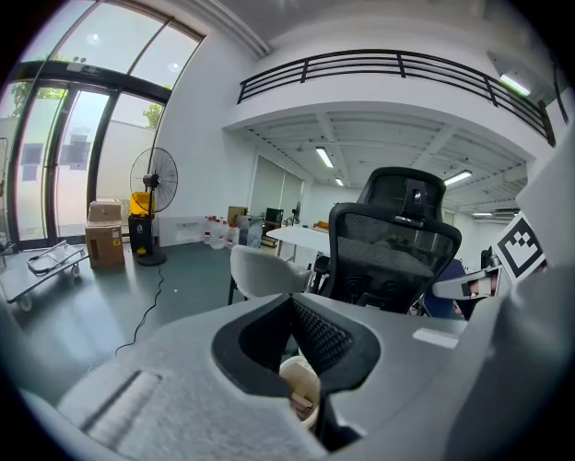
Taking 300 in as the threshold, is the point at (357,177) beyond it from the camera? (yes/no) no
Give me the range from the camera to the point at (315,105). 145.6 cm
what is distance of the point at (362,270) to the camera 53.4 cm
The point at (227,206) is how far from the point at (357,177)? 489.6 cm
